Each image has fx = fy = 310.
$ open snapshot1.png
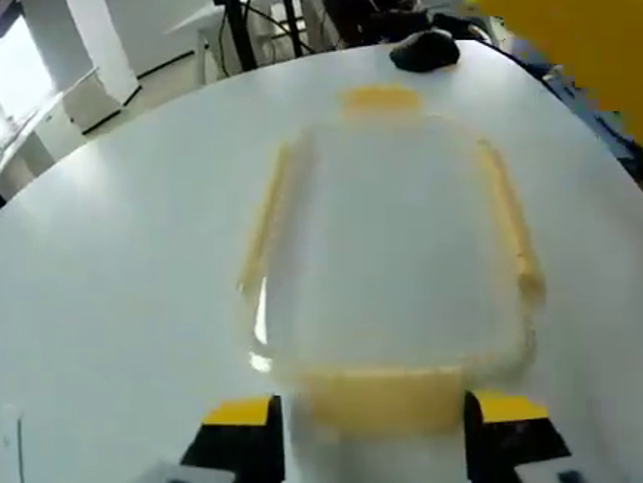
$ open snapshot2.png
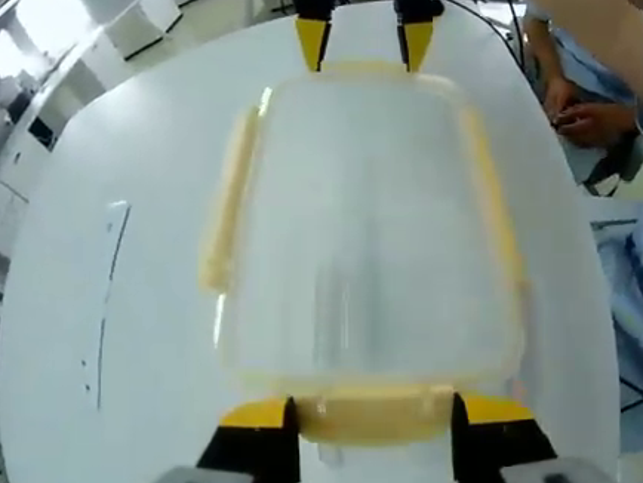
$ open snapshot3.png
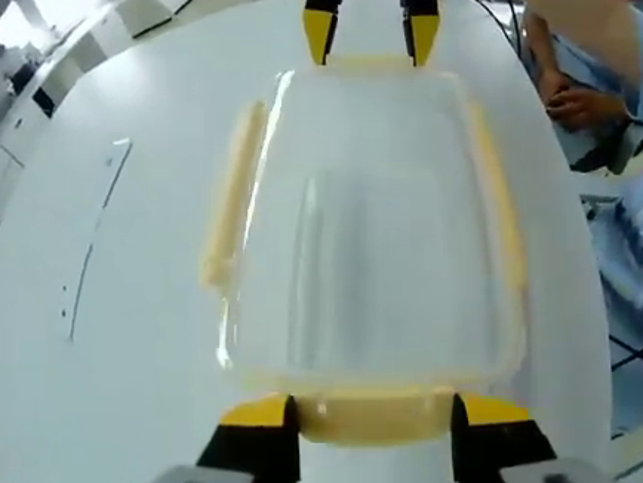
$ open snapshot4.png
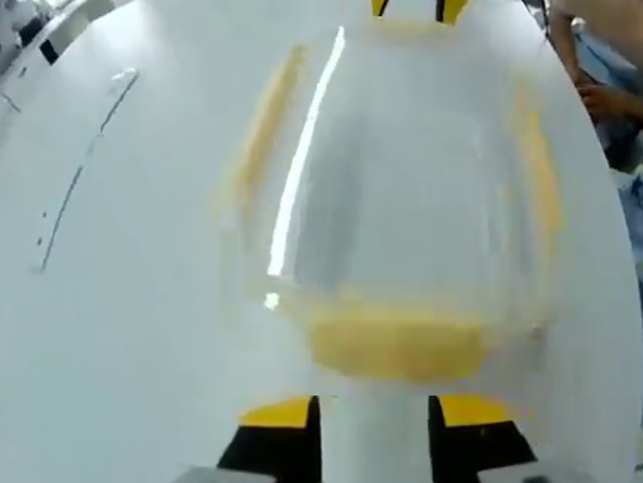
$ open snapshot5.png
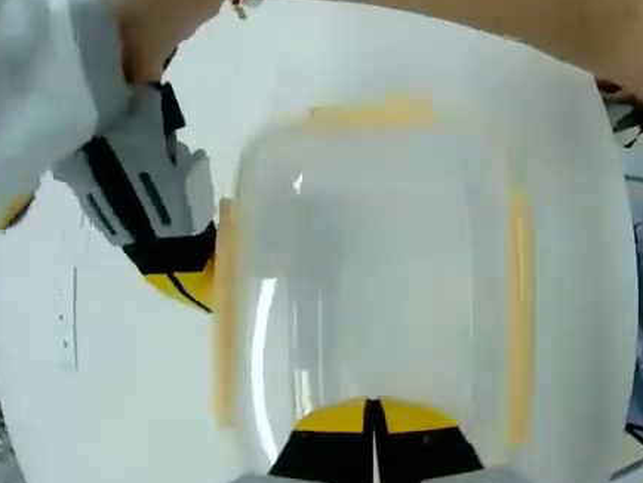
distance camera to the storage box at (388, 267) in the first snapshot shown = 6.3 inches
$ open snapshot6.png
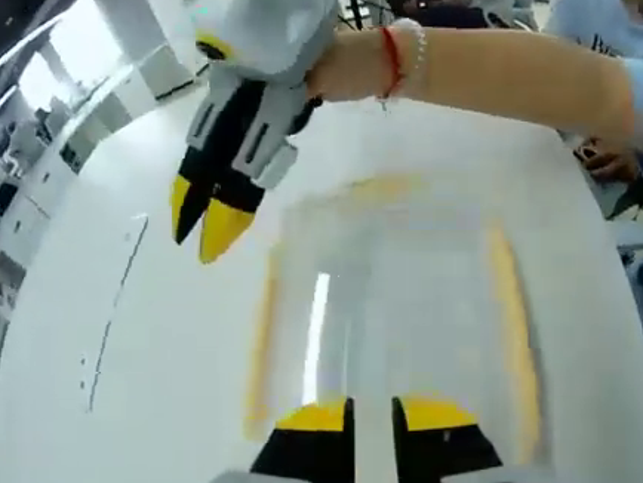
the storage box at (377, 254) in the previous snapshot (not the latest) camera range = 8.2 inches
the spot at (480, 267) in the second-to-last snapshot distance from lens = 7.4 inches
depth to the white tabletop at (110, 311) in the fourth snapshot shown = 8.2 inches
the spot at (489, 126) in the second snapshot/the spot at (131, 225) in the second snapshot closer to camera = the spot at (489, 126) in the second snapshot
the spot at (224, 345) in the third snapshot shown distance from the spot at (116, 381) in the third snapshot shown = 5.8 inches
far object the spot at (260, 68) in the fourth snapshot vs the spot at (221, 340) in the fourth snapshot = the spot at (260, 68) in the fourth snapshot
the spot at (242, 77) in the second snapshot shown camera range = 18.1 inches
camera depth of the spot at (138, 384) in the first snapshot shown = 5.9 inches
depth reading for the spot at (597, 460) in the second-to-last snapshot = 5.0 inches
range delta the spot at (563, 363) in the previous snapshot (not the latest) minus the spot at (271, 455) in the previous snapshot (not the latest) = -1.7 inches
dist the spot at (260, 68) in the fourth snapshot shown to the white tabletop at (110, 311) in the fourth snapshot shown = 10.6 inches
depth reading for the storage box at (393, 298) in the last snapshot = 9.5 inches
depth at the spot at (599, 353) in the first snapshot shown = 3.9 inches
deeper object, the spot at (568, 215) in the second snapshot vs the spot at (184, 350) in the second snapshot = the spot at (184, 350) in the second snapshot
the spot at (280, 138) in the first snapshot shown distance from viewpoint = 10.1 inches
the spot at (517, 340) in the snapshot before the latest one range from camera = 6.8 inches
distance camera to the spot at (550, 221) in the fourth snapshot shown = 7.2 inches
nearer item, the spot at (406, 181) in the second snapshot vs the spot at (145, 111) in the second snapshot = the spot at (406, 181) in the second snapshot
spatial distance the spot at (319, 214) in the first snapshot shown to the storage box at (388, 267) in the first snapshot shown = 2.3 inches
